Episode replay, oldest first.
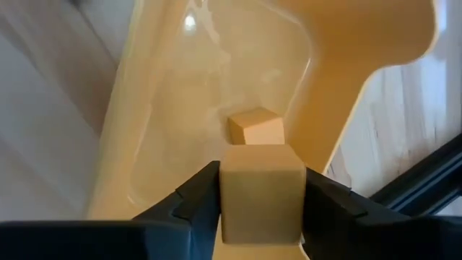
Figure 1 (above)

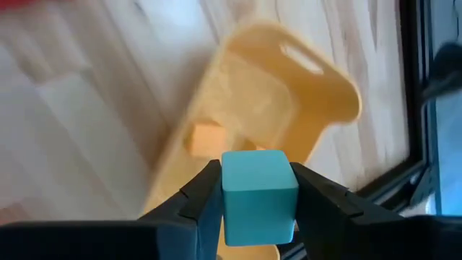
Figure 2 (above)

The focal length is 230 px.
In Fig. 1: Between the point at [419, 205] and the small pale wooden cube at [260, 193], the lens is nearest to the small pale wooden cube at [260, 193].
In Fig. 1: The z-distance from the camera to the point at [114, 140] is 16 centimeters.
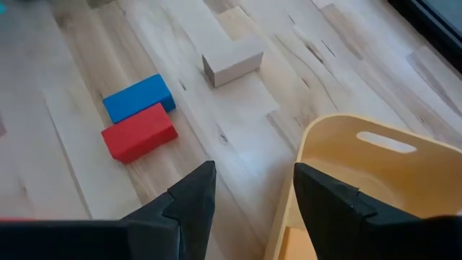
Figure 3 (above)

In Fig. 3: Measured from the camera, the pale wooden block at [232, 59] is 25 centimeters away.
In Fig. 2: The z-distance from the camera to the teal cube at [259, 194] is 9 centimeters.
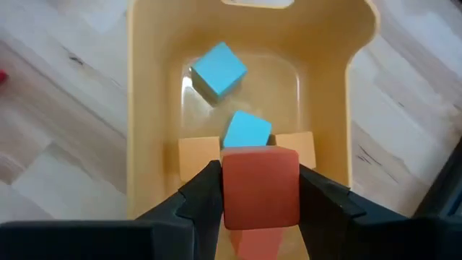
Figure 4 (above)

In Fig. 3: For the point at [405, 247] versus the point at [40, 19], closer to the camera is the point at [405, 247].
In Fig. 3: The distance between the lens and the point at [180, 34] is 29 centimeters.
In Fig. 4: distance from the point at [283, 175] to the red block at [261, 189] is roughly 1 centimeter
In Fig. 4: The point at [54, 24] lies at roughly 18 centimeters from the camera.
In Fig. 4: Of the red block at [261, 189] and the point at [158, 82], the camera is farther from the point at [158, 82].
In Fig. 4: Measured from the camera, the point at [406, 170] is 22 centimeters away.
